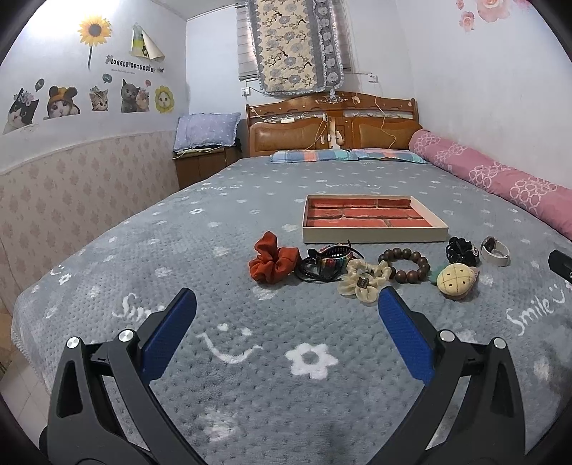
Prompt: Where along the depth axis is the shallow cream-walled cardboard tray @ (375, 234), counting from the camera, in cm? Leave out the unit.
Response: 41.9

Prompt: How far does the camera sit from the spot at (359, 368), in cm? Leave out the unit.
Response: 18.0

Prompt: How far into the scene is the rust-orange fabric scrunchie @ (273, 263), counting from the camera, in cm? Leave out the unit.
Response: 34.1

